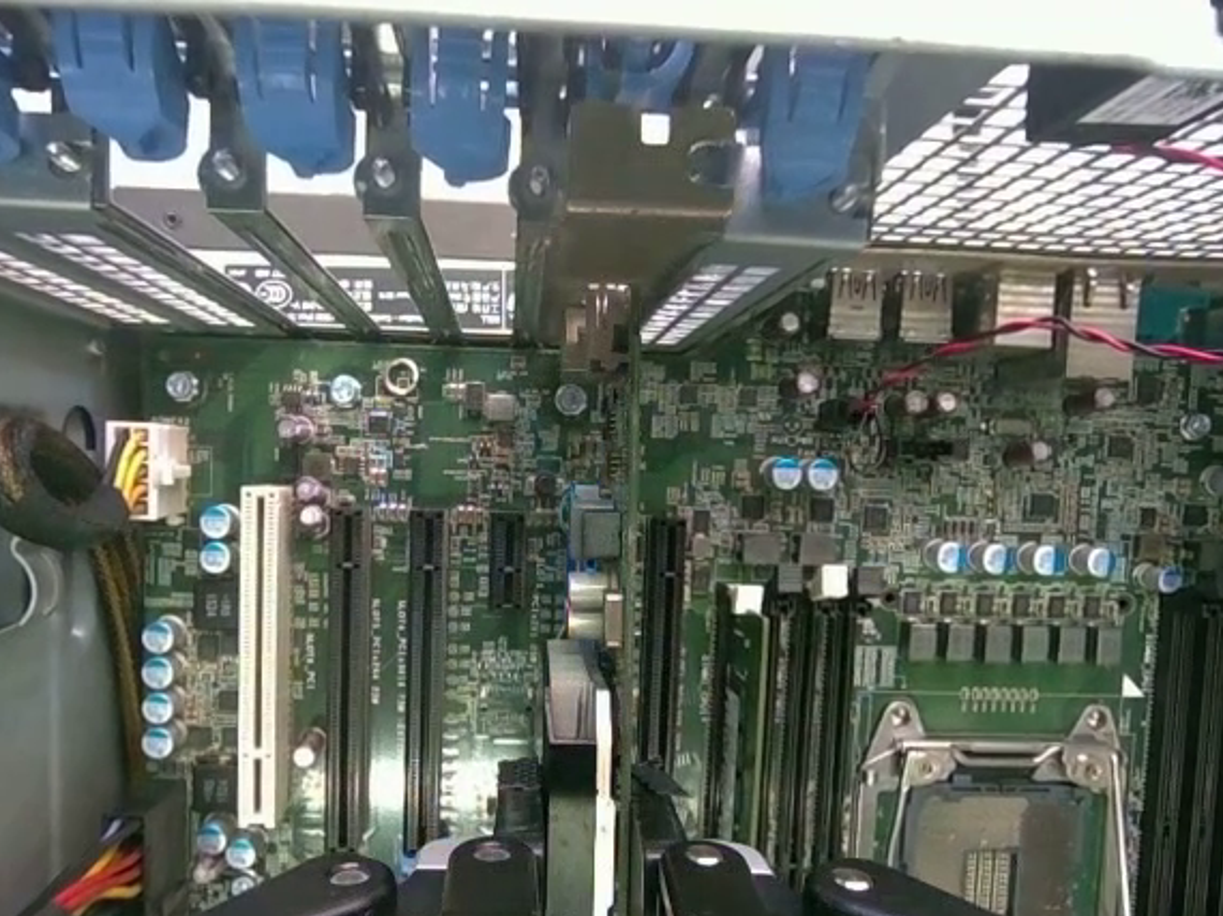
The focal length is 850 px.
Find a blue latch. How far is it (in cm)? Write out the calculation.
Pixel: (462, 89)
Opposite edges: (410, 106), (505, 106)
Span in the image = 505 - 410 = 95 px
Actual span ~ 1.1 cm
Depth = focal length * actual span / span in the image = 850 * 1.1 / 95 = 9.8 cm
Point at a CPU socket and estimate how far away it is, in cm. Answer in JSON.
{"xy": [985, 805], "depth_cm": 23.1}
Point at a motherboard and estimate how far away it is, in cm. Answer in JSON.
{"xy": [889, 494], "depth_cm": 22.5}
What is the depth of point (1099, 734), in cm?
23.1
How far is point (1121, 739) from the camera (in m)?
0.23
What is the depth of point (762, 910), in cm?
9.2
